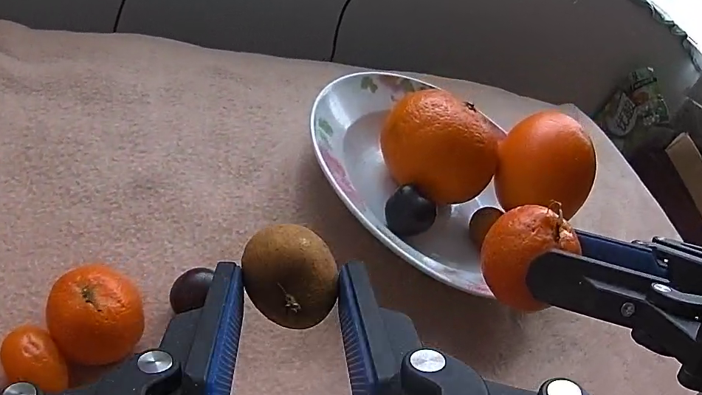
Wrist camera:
The brown fruit @ (291, 275) measures 1.0 inches across.
From the viewpoint of this photo, the brown fruit @ (291, 275) is 4.5 inches away.
